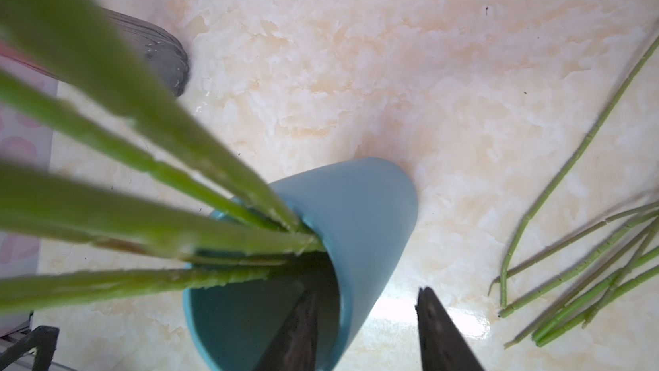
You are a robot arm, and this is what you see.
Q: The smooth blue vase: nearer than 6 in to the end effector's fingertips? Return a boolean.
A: True
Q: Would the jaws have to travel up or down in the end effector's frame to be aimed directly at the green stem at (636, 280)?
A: down
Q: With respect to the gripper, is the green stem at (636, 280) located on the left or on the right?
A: right
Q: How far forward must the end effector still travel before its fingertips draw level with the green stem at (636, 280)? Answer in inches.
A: 3.9
